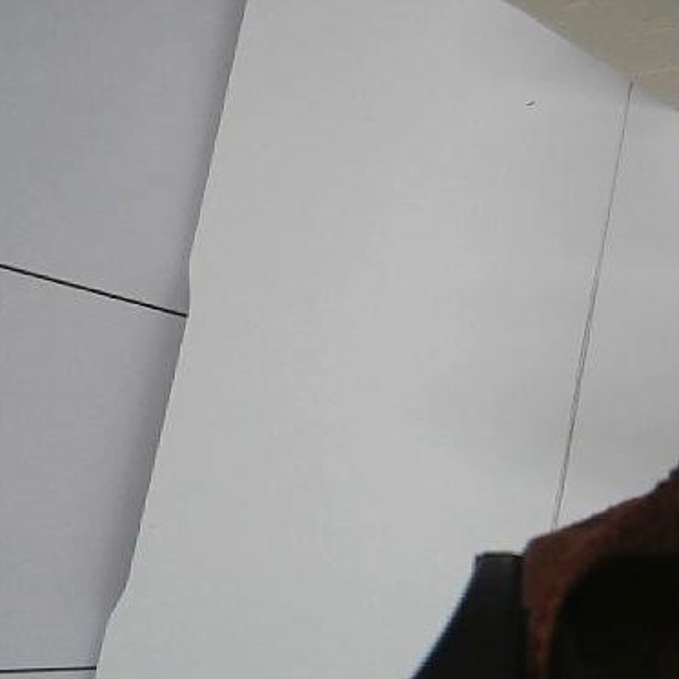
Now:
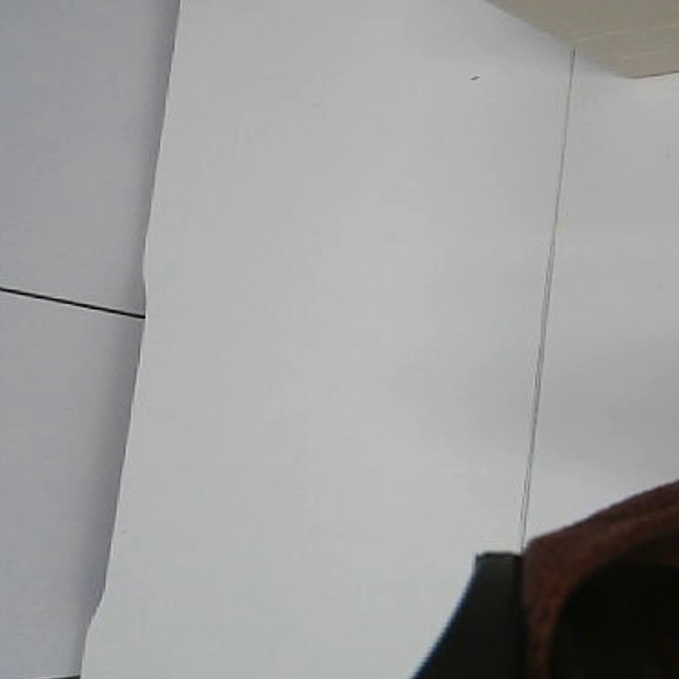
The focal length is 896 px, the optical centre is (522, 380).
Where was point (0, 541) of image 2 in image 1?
[29, 527]
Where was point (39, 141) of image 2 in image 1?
[98, 138]
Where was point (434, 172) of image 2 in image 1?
[483, 192]
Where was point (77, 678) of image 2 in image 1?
[93, 668]
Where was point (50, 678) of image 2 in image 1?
[66, 666]
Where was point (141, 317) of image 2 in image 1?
[183, 316]
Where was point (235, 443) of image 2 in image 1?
[267, 446]
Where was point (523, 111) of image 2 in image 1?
[576, 139]
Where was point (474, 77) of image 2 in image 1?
[529, 102]
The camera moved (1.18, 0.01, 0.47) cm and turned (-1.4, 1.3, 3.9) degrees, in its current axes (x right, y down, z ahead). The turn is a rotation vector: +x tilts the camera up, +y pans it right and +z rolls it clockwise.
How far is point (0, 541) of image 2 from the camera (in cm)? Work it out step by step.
Same point in image 1: (29, 527)
Lens distortion: too large to triangulate
Depth ≈ 91.6 cm
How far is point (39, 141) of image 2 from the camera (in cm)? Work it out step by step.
Same point in image 1: (98, 138)
Lens distortion: small
With the camera's turn undone = (98, 138) rotated by (1.4, -1.3, -3.9) degrees = (53, 142)
Parallax in x = 53 − 39 = 14 px
Pixels from centre = 53 − 522 = -469 px
Depth = (focal length × move right − pixels from centre × move ahead) / parallax = (896 × 1.18 − (-469) × 0.47) / 14 = (1057.28 − (-220.43)) / 14 = 1277.71 / 14 = 91.3 cm
